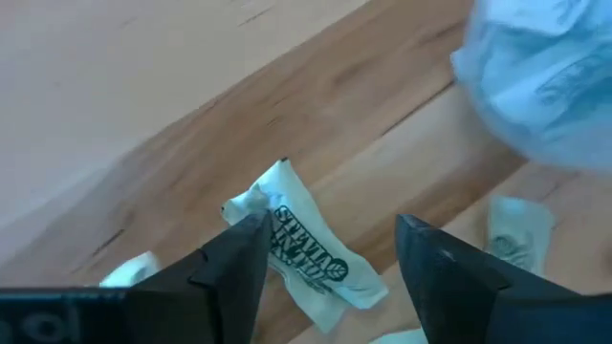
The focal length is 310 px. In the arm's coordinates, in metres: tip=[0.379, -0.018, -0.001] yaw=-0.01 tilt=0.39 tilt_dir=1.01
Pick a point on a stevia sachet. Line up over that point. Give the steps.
Stevia sachet: pixel (306, 250)
Where the gripper would land: (336, 229)
Error right in the image ~ -0.012 m
Error up in the image ~ -0.006 m
Image right, in the arm's axes = (cos(yaw), sin(yaw)) = (cos(-0.01), sin(-0.01)) = (1.000, -0.010)
Image up, in the arm's axes = (-sin(yaw), cos(yaw)) = (0.010, 1.000)
Move = error right * image right + error up * image up = -0.012 * (1.000, -0.010) + (-0.006) * (0.010, 1.000) = (-0.012, -0.006) m
Target = tip + move = (0.379, -0.018) + (-0.012, -0.006) = (0.367, -0.024) m
Length of the move = sqrt((-0.012)**2 + (-0.006)**2) = 0.013 m
Already lined up (within 0.02 m)? 0.013 < 0.02, so yes
